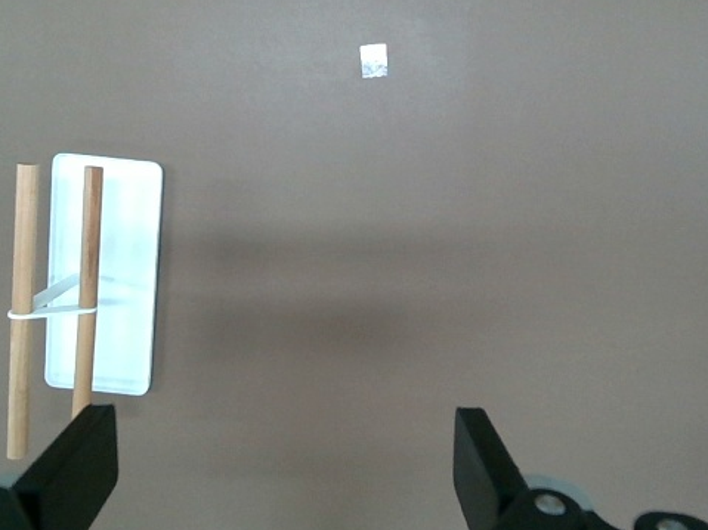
From the wrist camera view, is the tray at pixel (129,285) on the gripper's left side? (yes/no)
Answer:
yes
How far must I push the gripper forward so the fingertips line up with the tray at pixel (129,285)? Answer in a sentence.
Answer:
That'd be 40.3 centimetres.
